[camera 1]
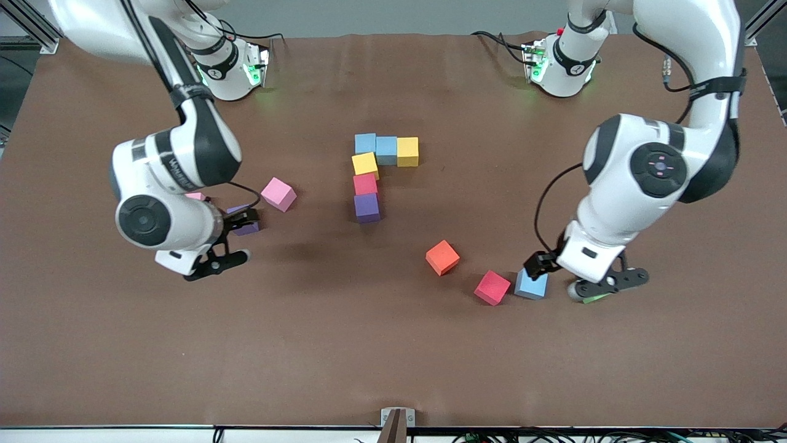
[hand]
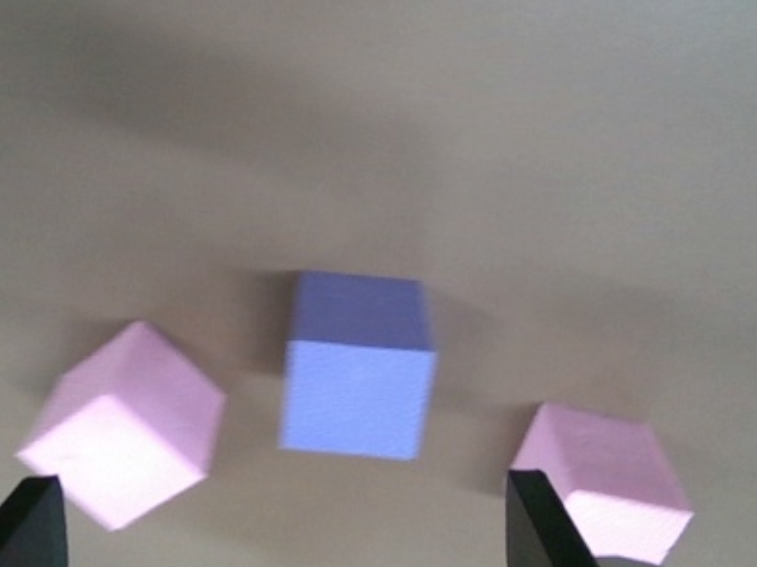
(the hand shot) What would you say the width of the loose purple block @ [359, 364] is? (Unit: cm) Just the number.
6.4
